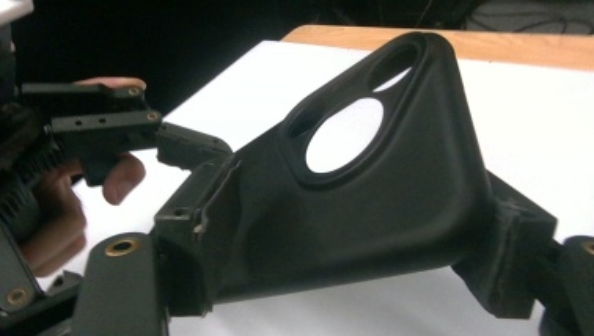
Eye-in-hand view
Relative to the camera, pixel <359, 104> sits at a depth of forty centimetres.
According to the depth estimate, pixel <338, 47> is fifty-one centimetres from the camera.
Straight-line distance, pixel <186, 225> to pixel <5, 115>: fourteen centimetres.
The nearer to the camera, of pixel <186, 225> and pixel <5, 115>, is pixel <186, 225>.
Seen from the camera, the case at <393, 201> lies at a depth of nine centimetres.
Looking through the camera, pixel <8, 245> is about twelve centimetres away.
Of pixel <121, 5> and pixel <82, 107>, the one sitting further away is pixel <121, 5>.
